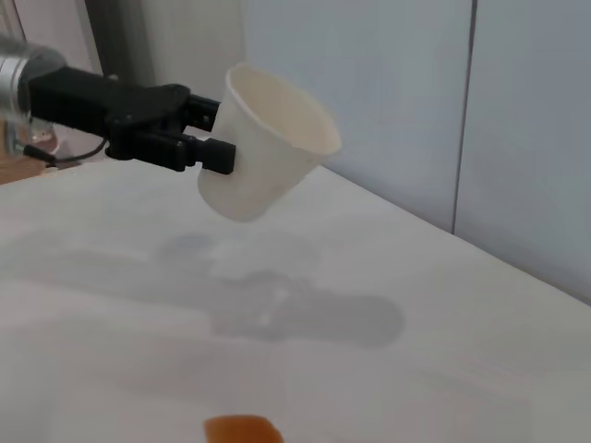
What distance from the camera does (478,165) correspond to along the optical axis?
1.790 feet

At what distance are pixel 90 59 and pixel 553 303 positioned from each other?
1709 mm

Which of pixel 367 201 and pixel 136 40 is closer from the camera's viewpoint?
pixel 367 201

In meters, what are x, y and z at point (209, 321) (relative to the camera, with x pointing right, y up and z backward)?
(-0.079, -0.084, -0.477)

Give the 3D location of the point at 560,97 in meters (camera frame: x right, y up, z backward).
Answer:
(0.208, 0.101, -0.453)

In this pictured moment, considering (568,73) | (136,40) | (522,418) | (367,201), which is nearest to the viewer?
(522,418)

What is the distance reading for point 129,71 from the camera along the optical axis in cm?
185.6

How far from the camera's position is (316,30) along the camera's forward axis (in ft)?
2.283

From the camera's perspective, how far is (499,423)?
374 mm

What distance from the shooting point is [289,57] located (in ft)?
2.507

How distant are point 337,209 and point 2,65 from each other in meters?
0.384

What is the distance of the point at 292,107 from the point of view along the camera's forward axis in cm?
42.8

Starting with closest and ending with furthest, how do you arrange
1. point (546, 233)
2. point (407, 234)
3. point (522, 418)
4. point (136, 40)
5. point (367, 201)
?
point (522, 418) < point (546, 233) < point (407, 234) < point (367, 201) < point (136, 40)

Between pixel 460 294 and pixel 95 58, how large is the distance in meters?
1.668

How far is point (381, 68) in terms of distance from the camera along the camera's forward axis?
0.618m

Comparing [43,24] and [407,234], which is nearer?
[407,234]

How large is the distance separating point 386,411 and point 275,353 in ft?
0.324

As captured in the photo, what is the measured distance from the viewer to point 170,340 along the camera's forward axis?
18.02 inches

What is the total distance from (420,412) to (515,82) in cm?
28.8

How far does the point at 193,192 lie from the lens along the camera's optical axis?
2.320 feet

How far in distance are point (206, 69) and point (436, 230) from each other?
920mm

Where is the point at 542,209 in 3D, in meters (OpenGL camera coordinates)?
(0.213, 0.013, -0.500)
